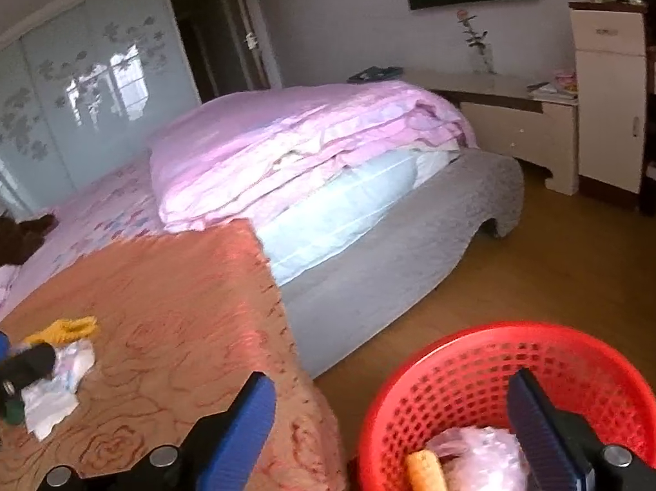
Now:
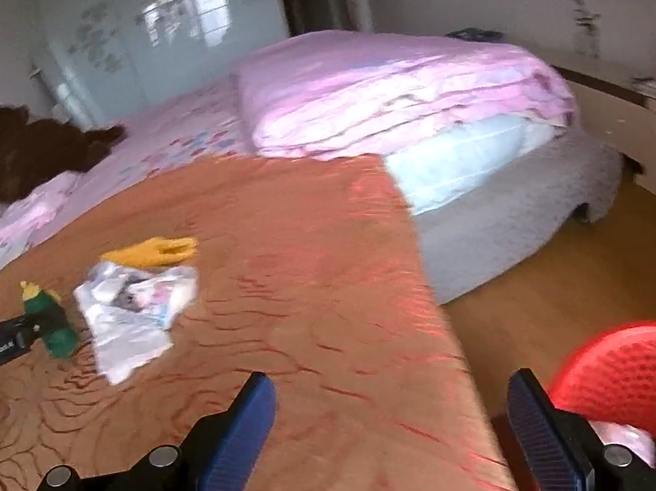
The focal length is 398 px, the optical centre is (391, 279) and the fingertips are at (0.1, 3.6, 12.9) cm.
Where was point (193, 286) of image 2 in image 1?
[91, 355]
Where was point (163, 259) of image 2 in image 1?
[68, 336]
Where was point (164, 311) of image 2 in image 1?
[69, 378]
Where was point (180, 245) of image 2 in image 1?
[83, 323]
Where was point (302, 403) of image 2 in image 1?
[161, 435]
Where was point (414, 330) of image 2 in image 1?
[241, 367]
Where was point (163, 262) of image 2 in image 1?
[68, 339]
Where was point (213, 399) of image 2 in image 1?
[104, 440]
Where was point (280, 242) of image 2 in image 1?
[156, 311]
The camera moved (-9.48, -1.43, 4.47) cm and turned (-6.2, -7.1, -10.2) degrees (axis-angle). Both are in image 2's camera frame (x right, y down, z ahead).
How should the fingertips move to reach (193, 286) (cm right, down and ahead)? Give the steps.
Same point in image 1: (91, 355)
Lens distortion: too large to triangulate
Depth ≈ 28.2 cm
Right of the camera ≈ -15.4 cm
Down from the camera ≈ 0.5 cm
From the fingertips = (right, down, depth) - fingertips = (-15.4, 0.5, 28.2) - (0.1, 3.6, 12.9) = (-15.5, -3.1, 15.3) cm
Would the fingertips close on that exact spot? no
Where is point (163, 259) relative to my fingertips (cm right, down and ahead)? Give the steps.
Same point in image 1: (68, 336)
Lens distortion: too large to triangulate
Depth ≈ 28.8 cm
Right of the camera ≈ -18.8 cm
Down from the camera ≈ -1.7 cm
From the fingertips = (right, down, depth) - fingertips = (-18.8, -1.7, 28.8) - (0.1, 3.6, 12.9) = (-18.9, -5.3, 15.9) cm
Would the fingertips close on that exact spot? no
